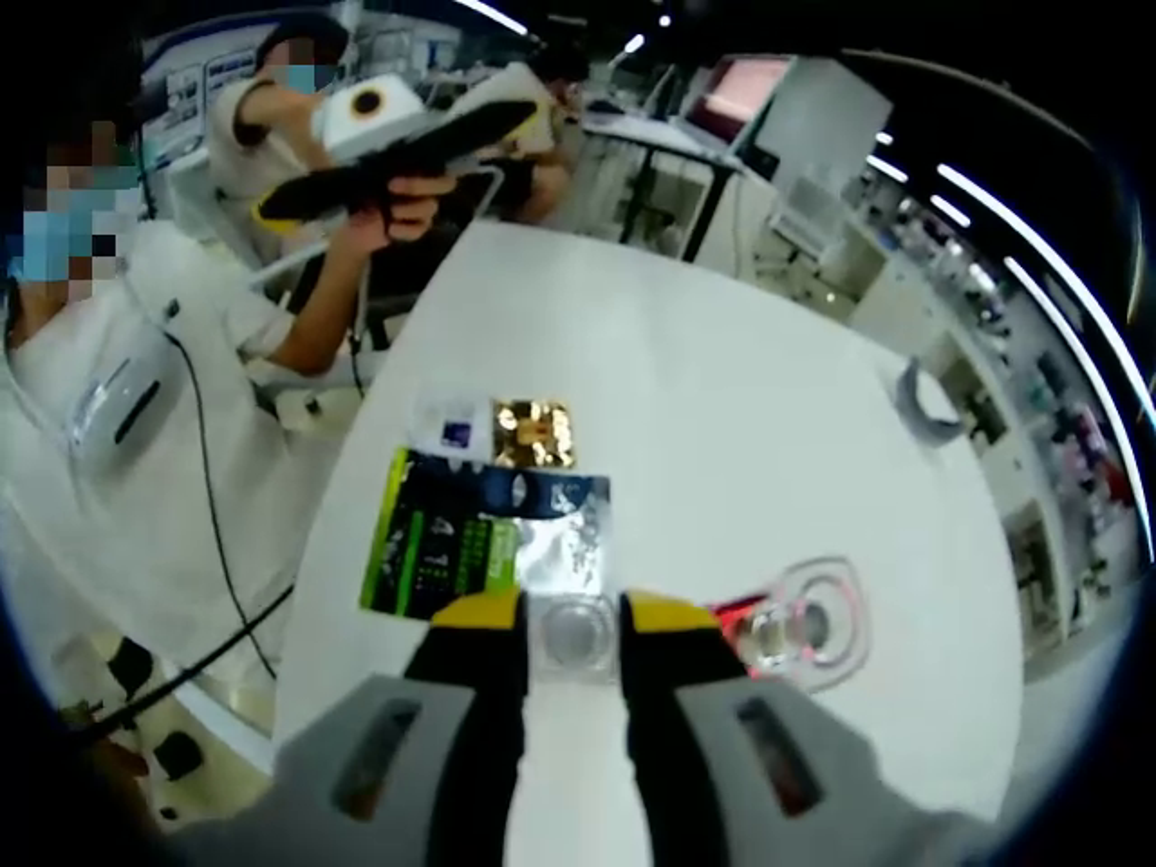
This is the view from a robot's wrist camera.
How wide is the small gold packet where the fingers would close on it? 6.0 centimetres
